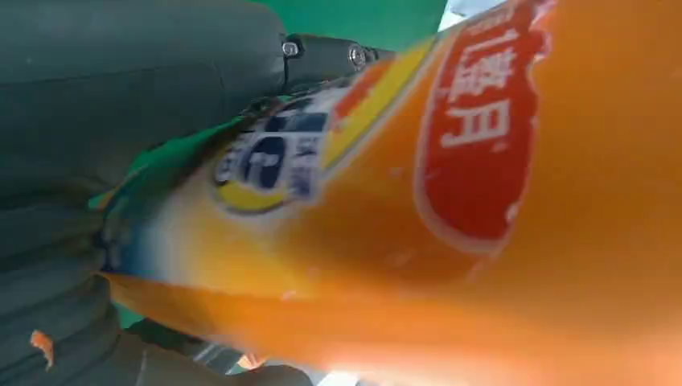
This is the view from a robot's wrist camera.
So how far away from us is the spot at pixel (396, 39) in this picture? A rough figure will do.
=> About 0.58 meters from the camera.
